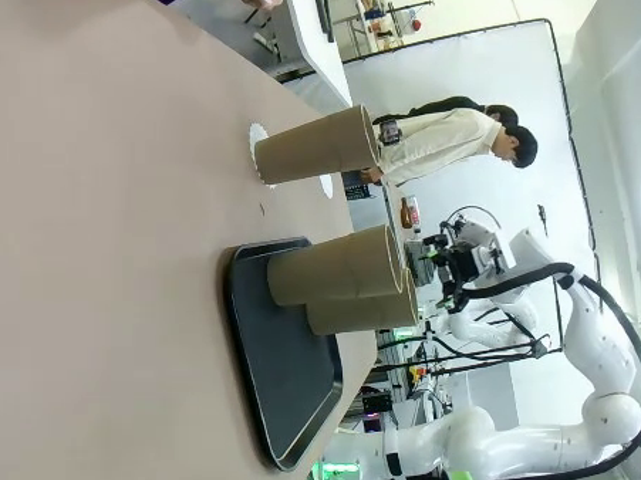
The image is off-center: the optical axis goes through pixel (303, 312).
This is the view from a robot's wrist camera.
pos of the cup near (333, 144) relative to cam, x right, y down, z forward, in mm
(33, -213, 637)
